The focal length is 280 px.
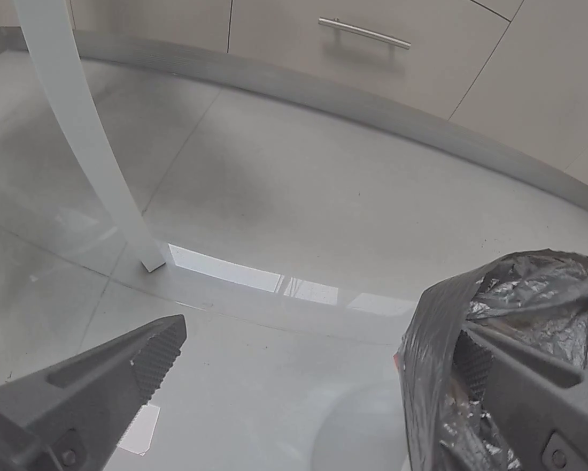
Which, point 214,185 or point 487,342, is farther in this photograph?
point 214,185

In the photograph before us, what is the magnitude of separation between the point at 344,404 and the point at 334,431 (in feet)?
0.111

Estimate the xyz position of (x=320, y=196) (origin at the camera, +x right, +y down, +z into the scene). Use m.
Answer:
(0.044, -0.065, 0.460)

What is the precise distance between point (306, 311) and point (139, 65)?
2.154 feet

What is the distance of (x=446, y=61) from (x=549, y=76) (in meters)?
0.214

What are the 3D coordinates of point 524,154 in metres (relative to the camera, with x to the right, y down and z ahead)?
(0.575, -0.180, 0.537)

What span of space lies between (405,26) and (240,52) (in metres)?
0.295

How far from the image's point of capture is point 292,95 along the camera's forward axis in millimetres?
559

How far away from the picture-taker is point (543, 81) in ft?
1.122

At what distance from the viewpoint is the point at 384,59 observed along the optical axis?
39.8 centimetres

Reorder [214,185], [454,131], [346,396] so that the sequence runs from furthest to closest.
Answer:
1. [454,131]
2. [214,185]
3. [346,396]

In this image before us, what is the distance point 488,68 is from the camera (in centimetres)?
36.0

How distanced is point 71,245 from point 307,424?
379mm

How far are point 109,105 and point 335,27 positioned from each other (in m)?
0.468

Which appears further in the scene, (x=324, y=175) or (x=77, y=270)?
(x=324, y=175)

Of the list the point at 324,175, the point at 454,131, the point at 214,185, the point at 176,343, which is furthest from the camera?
the point at 454,131

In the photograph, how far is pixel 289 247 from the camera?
403 mm

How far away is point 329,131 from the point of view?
1.799ft

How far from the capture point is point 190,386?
293 millimetres

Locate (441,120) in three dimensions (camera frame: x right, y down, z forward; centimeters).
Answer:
(32.6, -24.3, 52.4)

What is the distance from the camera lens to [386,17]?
0.334m

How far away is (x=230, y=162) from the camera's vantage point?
45.7 centimetres

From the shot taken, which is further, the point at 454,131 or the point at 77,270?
the point at 454,131
